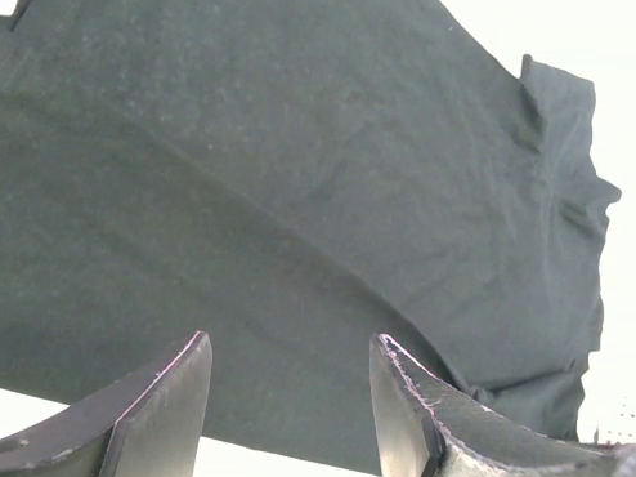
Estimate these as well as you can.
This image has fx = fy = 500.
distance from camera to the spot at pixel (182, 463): 0.112 metres.
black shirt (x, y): (258, 178)
